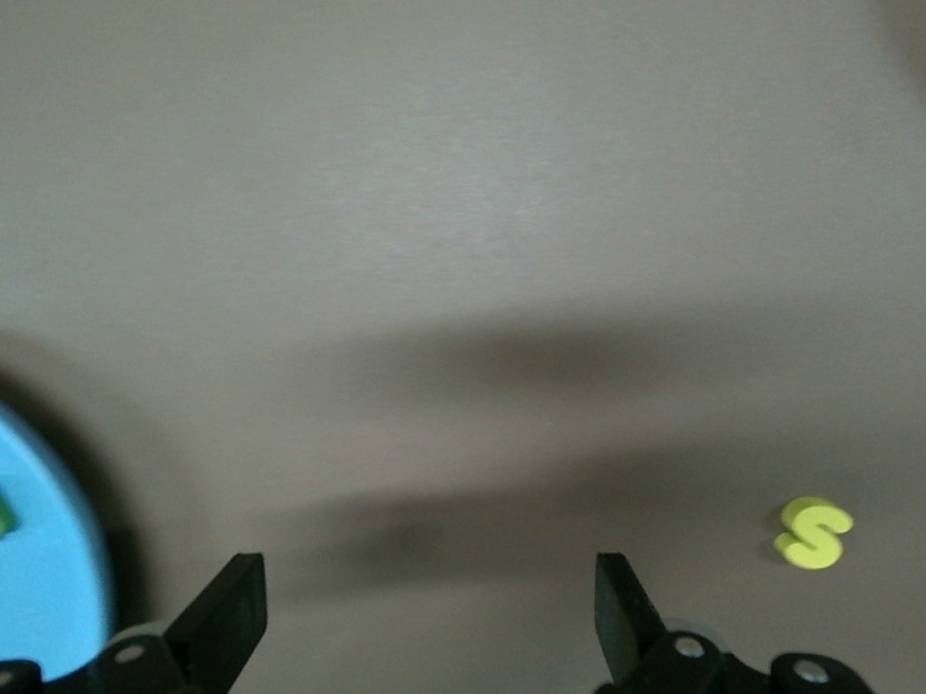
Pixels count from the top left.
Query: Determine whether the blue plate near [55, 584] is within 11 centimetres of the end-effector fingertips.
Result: Nope.
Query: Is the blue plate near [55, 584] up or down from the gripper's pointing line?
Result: Down.
